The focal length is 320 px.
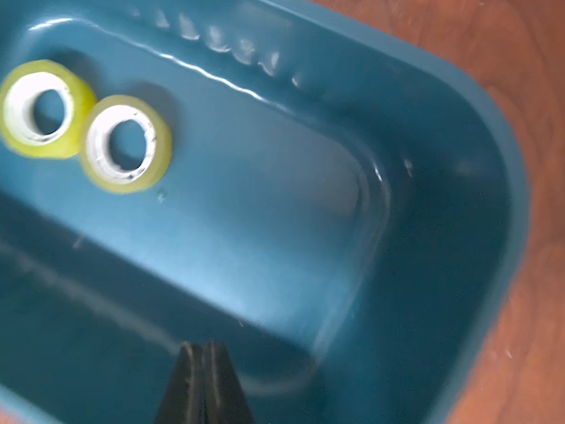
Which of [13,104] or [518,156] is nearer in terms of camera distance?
[518,156]

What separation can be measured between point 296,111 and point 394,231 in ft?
0.235

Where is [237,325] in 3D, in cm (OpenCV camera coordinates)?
(-2.6, 5.6, 17.2)

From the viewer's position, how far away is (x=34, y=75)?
132 mm

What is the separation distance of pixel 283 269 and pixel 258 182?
0.044 m

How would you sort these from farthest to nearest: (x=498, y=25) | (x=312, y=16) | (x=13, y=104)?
1. (x=498, y=25)
2. (x=13, y=104)
3. (x=312, y=16)

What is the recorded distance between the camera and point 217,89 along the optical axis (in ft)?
0.518

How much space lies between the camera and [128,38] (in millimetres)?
149

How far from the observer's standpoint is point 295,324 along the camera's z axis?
0.574 feet

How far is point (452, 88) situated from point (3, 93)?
19.3 centimetres

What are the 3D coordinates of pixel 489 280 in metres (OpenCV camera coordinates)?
(0.061, 0.019, 0.116)

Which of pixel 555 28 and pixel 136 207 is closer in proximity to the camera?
pixel 136 207

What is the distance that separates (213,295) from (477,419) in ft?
0.476

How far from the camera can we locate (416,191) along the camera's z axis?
0.519 ft

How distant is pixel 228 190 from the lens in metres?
0.164

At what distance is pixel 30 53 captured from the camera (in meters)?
0.143

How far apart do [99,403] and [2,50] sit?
17.3 cm

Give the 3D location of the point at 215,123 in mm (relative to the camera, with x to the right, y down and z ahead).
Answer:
(-36, -44, 160)

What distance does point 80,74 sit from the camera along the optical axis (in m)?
0.148

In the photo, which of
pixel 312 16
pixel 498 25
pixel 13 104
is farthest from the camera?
pixel 498 25

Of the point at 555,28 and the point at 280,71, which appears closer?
the point at 280,71

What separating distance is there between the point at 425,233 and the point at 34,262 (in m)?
0.196

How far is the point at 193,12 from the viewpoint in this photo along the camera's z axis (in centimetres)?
11.6
